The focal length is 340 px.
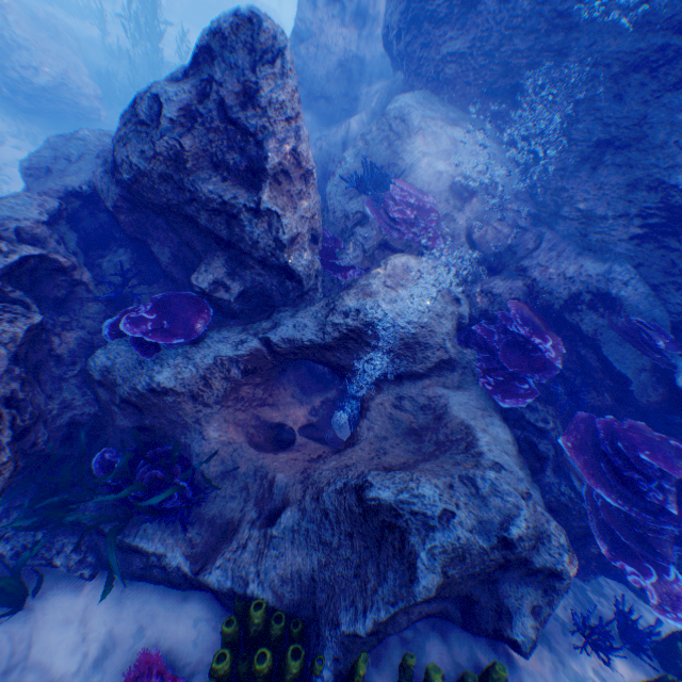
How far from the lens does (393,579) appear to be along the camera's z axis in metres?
3.12

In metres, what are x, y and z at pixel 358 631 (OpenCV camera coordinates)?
(0.16, 2.61, 3.06)

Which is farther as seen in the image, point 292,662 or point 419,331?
point 419,331

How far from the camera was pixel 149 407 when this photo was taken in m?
4.39

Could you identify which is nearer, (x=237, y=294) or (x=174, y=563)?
(x=174, y=563)

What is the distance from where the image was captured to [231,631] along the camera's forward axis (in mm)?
3133

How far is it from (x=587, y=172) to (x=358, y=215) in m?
3.76

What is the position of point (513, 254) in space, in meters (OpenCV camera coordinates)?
(3.06, -1.54, 6.06)

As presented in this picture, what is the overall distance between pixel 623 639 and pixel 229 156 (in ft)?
26.2

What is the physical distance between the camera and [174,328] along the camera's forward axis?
4488 mm

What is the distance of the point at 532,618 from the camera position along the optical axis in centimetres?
350

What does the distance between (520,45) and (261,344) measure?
6241 mm

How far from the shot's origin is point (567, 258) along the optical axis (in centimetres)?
548

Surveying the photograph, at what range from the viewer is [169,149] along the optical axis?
379 centimetres

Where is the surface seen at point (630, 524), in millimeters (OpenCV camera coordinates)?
(3573, 2270, 4211)

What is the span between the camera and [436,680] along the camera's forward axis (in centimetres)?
305

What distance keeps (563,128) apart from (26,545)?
31.1 ft

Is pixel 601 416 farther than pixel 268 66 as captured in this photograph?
Yes

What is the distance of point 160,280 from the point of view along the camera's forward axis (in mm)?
5648

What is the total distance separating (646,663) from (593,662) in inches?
43.1

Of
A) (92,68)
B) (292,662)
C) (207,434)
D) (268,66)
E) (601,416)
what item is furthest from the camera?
(92,68)

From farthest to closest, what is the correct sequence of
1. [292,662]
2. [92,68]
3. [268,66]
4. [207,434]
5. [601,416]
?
[92,68] → [601,416] → [207,434] → [268,66] → [292,662]

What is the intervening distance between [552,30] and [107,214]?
7521mm
